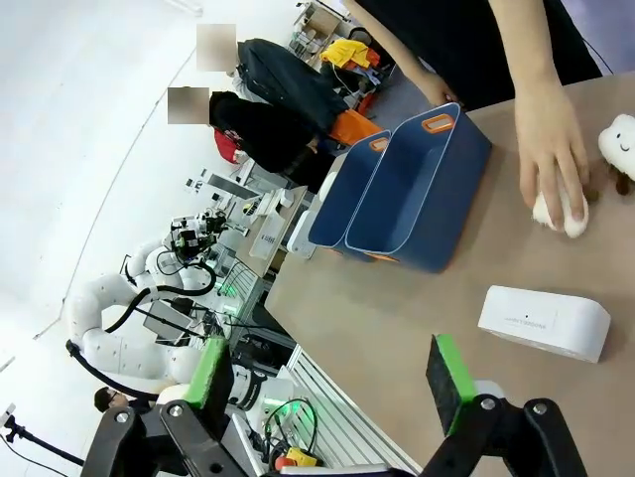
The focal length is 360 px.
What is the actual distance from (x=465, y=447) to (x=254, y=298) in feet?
7.279

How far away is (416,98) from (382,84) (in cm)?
117.5

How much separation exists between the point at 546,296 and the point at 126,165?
4.703 m

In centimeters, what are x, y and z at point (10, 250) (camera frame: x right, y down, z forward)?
(-408.8, 7.1, 350.6)

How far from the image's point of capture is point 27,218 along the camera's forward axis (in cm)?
356.3

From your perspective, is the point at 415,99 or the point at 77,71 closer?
the point at 415,99

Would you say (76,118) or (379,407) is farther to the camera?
(76,118)

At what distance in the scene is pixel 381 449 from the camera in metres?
0.645

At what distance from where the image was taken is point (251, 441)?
42.70 inches

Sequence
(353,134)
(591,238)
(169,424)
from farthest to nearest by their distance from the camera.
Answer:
(353,134)
(591,238)
(169,424)

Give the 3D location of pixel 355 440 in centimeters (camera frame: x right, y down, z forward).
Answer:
(8.5, 44.2, 73.0)

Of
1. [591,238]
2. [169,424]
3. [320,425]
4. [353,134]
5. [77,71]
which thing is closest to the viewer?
[169,424]

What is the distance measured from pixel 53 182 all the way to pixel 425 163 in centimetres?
470.5

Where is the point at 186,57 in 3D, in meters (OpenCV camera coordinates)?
(-1.732, -2.465, 4.042)

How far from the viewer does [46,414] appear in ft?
10.541

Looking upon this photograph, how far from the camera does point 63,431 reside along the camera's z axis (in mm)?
3216

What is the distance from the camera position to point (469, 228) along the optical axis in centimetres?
52.2

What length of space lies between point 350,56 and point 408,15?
299.6 centimetres

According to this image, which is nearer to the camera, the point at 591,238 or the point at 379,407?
the point at 591,238

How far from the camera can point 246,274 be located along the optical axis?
2.504m

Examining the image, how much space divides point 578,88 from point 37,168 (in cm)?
513.5

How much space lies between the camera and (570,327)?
248 millimetres

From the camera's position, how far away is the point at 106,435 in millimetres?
76
